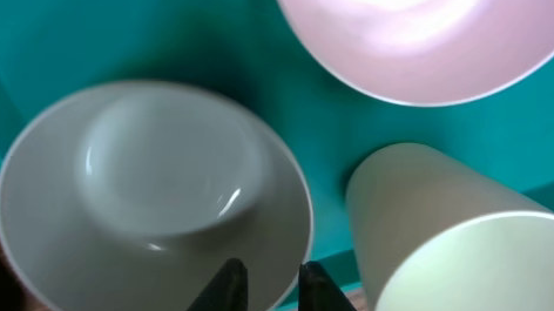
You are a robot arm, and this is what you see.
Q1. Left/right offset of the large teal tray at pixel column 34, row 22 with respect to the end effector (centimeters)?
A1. Left by 10.4 cm.

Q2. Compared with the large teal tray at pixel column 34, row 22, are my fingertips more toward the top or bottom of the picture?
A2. Bottom.

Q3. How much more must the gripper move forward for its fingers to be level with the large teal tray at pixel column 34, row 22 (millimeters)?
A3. Approximately 100 mm.

